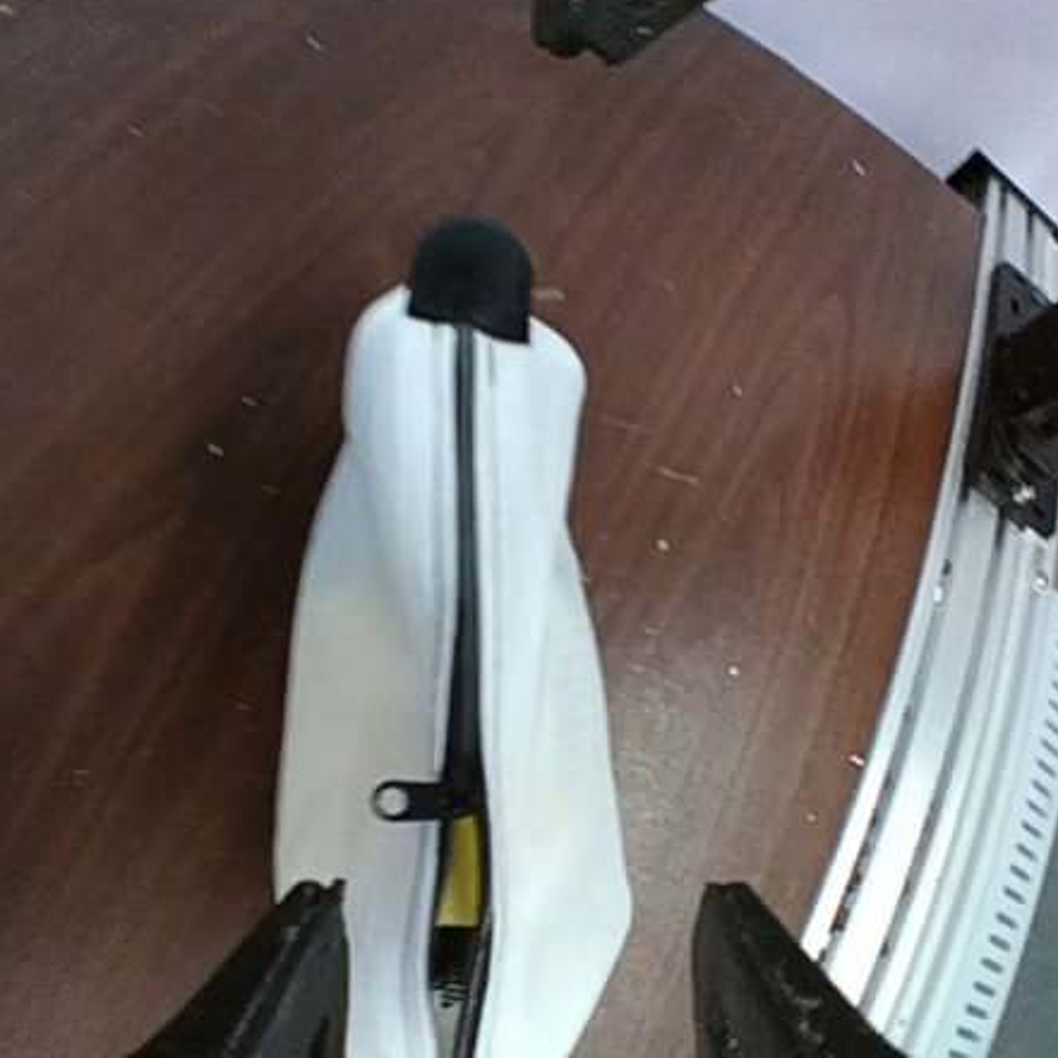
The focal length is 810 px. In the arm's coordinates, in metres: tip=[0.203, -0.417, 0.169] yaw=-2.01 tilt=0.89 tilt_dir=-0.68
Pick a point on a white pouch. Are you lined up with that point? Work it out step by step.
White pouch: pixel (447, 776)
Going straight down, the gripper lands at: (439, 900)
Error right in the picture ≈ 0.000 m
Error up in the picture ≈ 0.024 m
Picture right, in the arm's axes = (cos(yaw), sin(yaw)) = (cos(-2.01), sin(-2.01)) = (-0.425, -0.905)
Picture up, in the arm's axes = (-sin(yaw), cos(yaw)) = (0.905, -0.425)
Move = error right * picture right + error up * picture up = 0.000 * (-0.425, -0.905) + 0.024 * (0.905, -0.425) = (0.022, -0.010) m
New position = tip + move = (0.203, -0.417) + (0.022, -0.010) = (0.225, -0.427) m
Length of the move = sqrt(0.022^2 + (-0.010)^2) = 0.024 m
Lined up (within 0.02 m)? 0.024 >= 0.02, so no
